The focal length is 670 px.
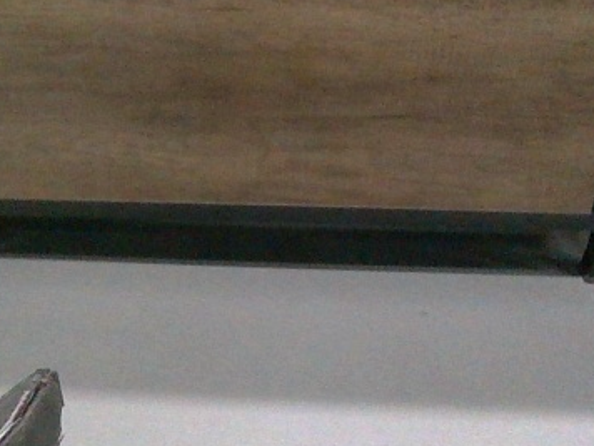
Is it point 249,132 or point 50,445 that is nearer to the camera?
point 50,445

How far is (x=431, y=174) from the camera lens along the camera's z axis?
983mm

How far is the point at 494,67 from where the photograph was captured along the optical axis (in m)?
0.909

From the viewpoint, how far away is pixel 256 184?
1.002 meters

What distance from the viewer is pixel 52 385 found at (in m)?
0.095

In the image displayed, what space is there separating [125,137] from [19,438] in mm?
940

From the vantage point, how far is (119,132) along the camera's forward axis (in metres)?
0.979

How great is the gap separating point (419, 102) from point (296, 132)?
0.178m

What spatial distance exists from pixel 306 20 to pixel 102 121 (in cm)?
33.0

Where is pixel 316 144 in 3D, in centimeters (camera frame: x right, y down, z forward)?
(2.7, -11.3, 97.1)

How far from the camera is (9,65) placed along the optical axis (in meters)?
0.937

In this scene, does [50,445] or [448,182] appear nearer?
[50,445]

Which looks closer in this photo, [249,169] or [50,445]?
[50,445]

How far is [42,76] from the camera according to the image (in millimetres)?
941

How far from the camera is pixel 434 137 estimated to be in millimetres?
959

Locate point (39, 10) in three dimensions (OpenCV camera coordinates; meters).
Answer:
(-0.350, -0.288, 0.896)

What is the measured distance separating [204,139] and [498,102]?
41.7 centimetres

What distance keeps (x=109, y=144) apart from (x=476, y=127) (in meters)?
0.534

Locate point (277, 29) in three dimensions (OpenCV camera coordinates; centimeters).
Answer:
(-2.6, -25.8, 89.6)

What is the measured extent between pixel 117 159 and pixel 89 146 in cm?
4.6

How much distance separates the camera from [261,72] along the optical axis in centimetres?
92.5
